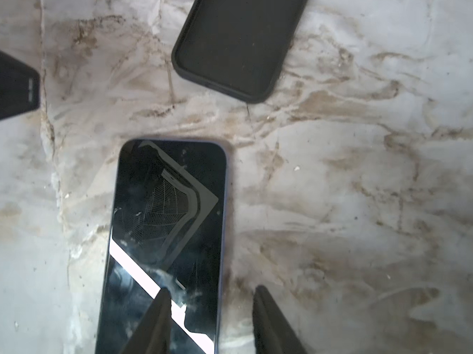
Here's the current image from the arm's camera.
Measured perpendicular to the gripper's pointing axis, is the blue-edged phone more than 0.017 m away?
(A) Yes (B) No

A

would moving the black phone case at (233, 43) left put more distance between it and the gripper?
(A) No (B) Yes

A

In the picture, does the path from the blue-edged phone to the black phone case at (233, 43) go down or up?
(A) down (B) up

B

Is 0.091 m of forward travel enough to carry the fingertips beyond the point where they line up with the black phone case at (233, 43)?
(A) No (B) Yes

A

